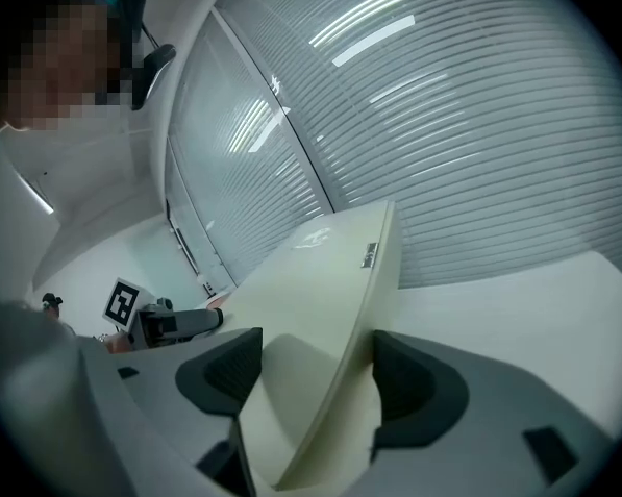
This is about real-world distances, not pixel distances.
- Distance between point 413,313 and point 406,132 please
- About 15 in
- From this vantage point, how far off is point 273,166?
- About 19 in
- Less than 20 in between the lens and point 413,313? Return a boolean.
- True
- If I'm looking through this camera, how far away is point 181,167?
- About 38 in
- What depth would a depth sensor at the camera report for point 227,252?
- About 39 in
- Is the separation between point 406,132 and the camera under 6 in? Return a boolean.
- False
